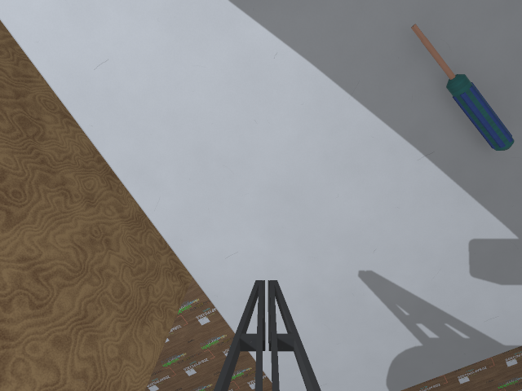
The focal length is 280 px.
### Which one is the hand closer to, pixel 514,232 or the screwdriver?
screwdriver

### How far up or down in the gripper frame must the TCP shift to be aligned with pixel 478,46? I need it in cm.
10.0 up

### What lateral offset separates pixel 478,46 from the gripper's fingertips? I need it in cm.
12.9 to the right

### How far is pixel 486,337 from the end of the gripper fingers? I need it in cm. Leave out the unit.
24.2

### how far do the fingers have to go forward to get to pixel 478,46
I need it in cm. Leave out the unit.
9.9

